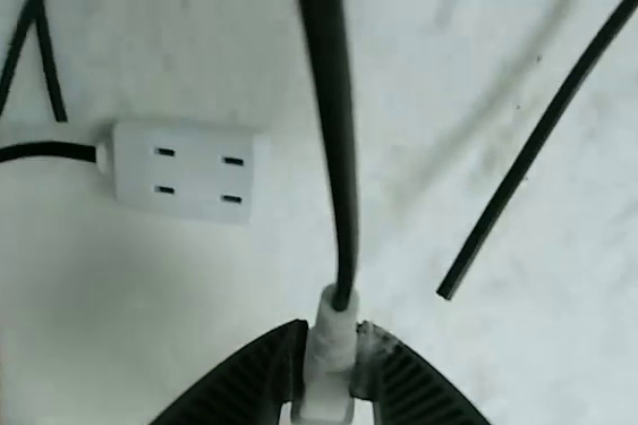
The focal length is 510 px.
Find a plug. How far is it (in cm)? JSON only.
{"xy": [323, 391], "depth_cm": 12.4}
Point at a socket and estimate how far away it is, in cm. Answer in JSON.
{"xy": [186, 170], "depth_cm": 18.1}
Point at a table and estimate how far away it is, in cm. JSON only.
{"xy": [615, 341], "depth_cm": 20.2}
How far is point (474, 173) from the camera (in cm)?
18.1
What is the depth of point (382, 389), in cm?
10.8
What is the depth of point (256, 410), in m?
0.099
